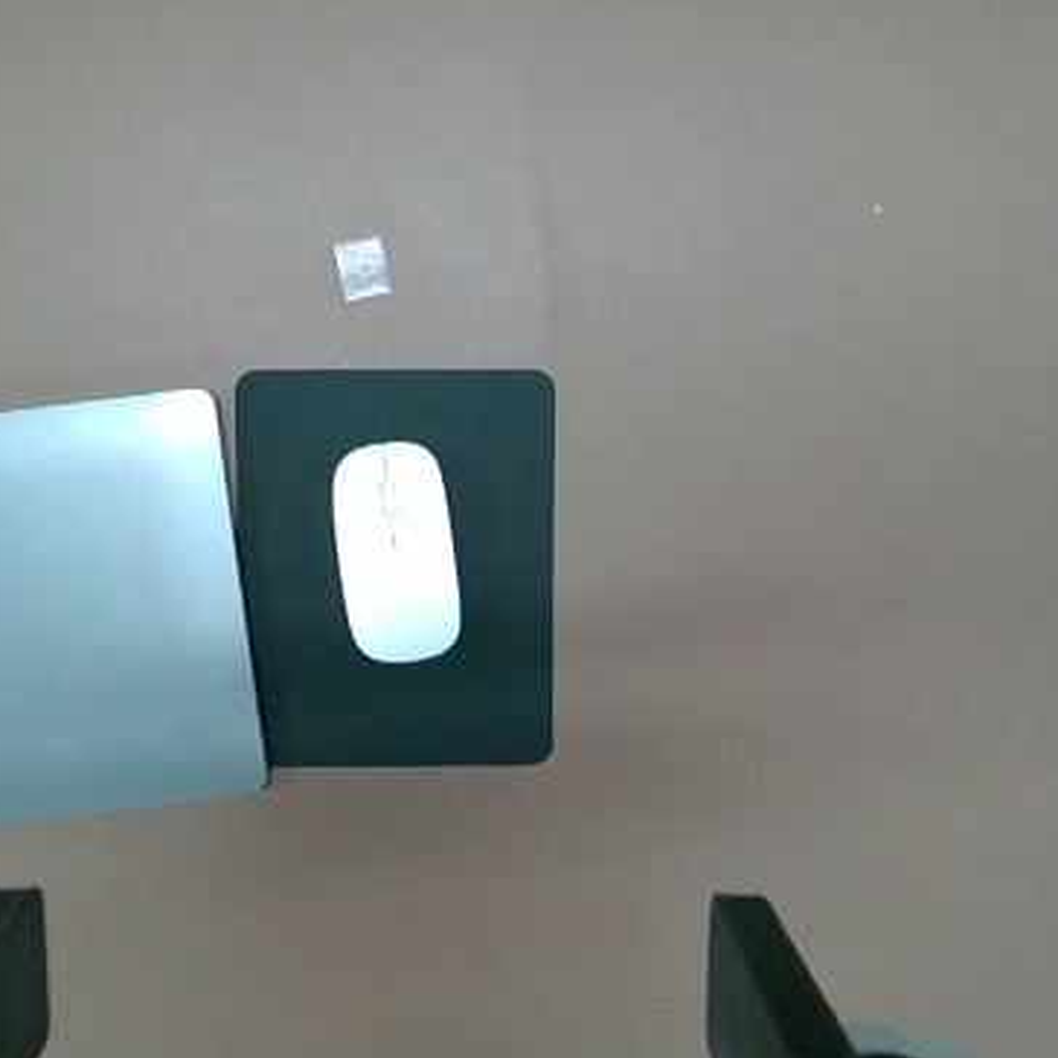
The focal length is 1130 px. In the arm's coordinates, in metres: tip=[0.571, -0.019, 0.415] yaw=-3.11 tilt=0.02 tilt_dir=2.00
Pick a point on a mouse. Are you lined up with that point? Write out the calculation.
Mouse: pixel (393, 527)
Spot straight below the gripper: (423, 533)
Gap right in the image ≈ -0.015 m
Gap up in the image ≈ 0.003 m
Image right, in the arm's axes = (cos(yaw), sin(yaw)) = (cos(-3.11), sin(-3.11)) = (-1.000, -0.032)
Image up, in the arm's axes = (-sin(yaw), cos(yaw)) = (0.032, -1.000)
Move = gap right · image right + gap up · image up = -0.015 · (-1.000, -0.032) + 0.003 · (0.032, -1.000) = (0.015, -0.003) m
Goal = tip + move = (0.571, -0.019) + (0.015, -0.003) = (0.586, -0.022) m
Distance to move = √(0.015² + (-0.003)²) = 0.015 m
Lined up (within 0.02 m)? 0.015 < 0.02, so yes
